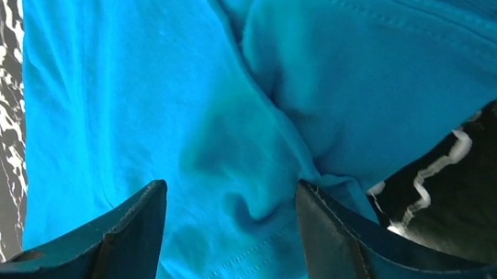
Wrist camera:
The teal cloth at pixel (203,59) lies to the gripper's left.
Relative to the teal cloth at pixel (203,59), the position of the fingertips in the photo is lower.
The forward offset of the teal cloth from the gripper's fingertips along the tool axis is 36 mm.
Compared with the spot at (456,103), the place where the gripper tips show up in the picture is lower.
